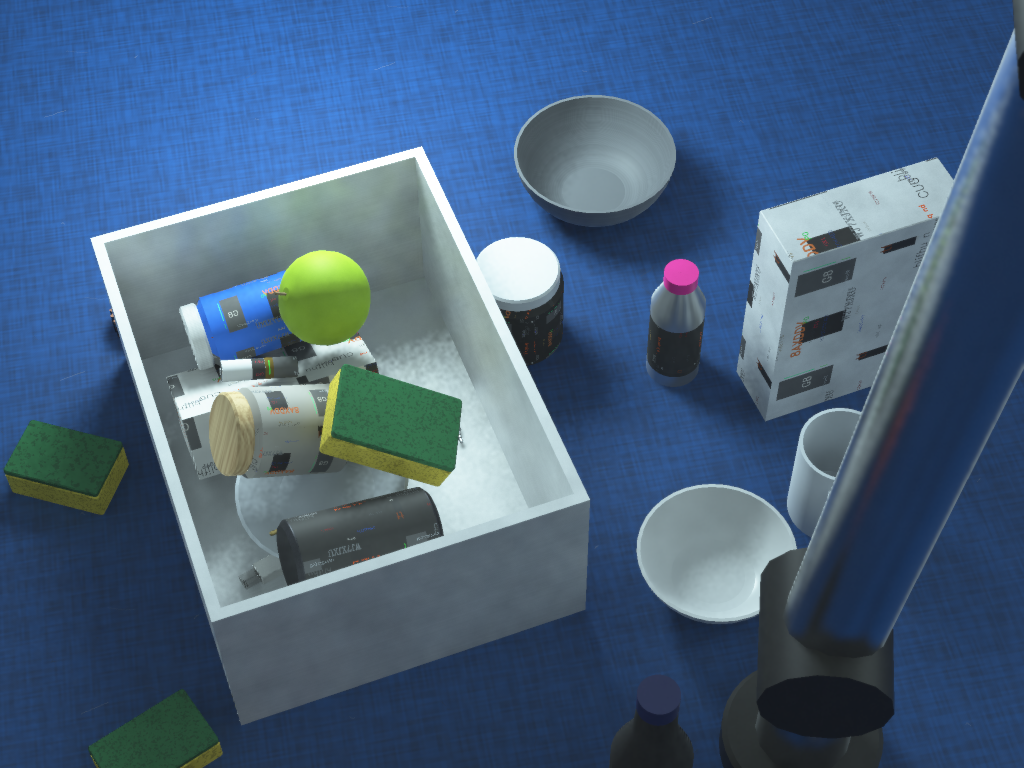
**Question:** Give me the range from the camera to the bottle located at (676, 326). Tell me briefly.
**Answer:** About 162 cm.

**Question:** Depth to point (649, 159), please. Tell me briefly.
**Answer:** Around 183 cm.

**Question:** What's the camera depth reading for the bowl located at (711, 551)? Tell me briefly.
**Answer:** 158 cm from the camera.

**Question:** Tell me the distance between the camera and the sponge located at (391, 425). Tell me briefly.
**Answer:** Estimated at 149 cm.

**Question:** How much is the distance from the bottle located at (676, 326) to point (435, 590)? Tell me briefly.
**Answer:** Around 35 cm.

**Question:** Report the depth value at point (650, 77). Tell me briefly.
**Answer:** It's 193 cm away.

